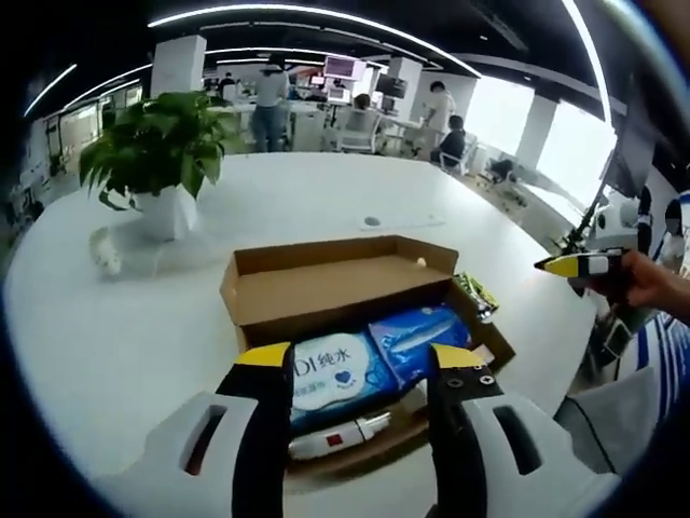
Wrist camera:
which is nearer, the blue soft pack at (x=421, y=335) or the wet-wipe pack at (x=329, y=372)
It's the wet-wipe pack.
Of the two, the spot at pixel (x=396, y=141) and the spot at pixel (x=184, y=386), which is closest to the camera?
It's the spot at pixel (x=184, y=386).
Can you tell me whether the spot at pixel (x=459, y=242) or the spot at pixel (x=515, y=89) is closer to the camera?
I'd say the spot at pixel (x=459, y=242).
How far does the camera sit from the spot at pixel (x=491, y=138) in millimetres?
Its depth is about 4160 millimeters.
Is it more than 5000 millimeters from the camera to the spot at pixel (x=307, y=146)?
Nope
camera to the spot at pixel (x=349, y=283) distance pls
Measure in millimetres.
Looks like 306 millimeters.
